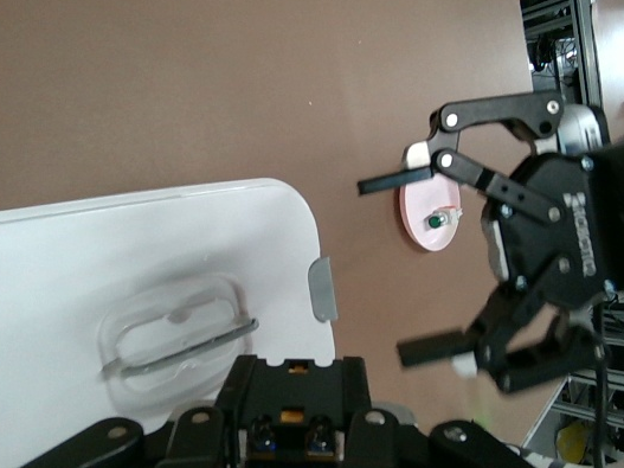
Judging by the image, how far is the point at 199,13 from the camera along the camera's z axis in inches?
21.52

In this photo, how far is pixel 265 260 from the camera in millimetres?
418

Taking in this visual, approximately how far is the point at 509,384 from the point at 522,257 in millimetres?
61

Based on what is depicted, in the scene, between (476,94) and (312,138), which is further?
(476,94)

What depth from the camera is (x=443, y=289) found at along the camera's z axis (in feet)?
2.947

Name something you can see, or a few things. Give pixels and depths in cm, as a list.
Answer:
- orange switch (290, 416): 12.4 cm

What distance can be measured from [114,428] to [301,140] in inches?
22.47

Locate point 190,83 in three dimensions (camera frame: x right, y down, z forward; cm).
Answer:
(-14.3, -17.7, 53.8)

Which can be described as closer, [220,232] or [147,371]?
[147,371]

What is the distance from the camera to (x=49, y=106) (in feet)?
1.442

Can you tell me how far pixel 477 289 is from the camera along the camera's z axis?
991mm

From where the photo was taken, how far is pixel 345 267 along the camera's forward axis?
711mm

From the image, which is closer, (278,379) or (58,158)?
(278,379)

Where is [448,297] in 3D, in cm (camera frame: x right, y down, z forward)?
(27.3, 12.8, 91.2)

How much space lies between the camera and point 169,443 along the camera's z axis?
0.109 meters

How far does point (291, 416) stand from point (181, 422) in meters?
0.028

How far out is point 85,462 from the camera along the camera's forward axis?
10.2 centimetres

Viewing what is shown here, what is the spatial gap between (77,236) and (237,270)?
0.428 feet
